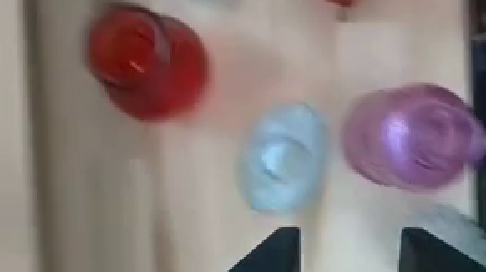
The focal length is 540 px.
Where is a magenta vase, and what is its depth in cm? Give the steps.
Position in the image: (413, 132)
Edges: (414, 84), (414, 191)
Size in the image = 191 − 84 = 107 px
Actual size ≈ 6.1 cm
Depth = focal length × actual size / size in the image = 540 × 6.1 / 107 = 30.8 cm
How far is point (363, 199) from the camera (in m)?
0.385
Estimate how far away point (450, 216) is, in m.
0.356
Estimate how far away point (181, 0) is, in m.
0.369
